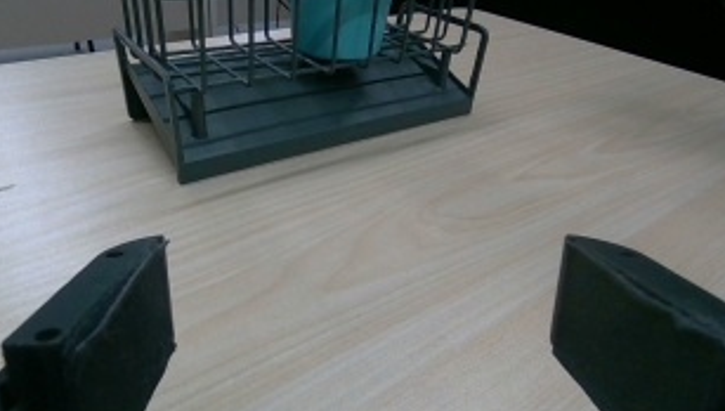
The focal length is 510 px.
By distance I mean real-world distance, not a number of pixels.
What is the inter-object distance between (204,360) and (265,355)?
0.075ft

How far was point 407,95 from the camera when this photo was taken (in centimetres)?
38.8

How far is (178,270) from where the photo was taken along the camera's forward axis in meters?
0.22

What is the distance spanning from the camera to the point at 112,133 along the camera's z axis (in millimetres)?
330

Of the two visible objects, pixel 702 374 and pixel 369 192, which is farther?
pixel 369 192

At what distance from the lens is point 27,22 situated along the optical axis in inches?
52.12

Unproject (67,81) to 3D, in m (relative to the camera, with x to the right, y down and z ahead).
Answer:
(-0.237, -0.100, 0.397)

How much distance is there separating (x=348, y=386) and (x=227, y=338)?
0.165ft

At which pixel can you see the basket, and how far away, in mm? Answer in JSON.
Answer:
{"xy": [294, 55], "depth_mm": 338}

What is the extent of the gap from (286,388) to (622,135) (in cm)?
36.5

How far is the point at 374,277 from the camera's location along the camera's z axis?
0.24 metres

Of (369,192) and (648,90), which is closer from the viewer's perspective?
(369,192)

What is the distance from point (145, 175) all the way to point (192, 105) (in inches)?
1.95

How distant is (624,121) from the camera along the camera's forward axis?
18.11 inches

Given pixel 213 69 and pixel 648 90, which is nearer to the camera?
pixel 213 69

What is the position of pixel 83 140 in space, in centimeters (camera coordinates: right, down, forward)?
(-17.9, -4.2, 31.7)

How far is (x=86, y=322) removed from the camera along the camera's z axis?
0.07 metres

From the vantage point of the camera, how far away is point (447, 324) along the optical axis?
0.22 m
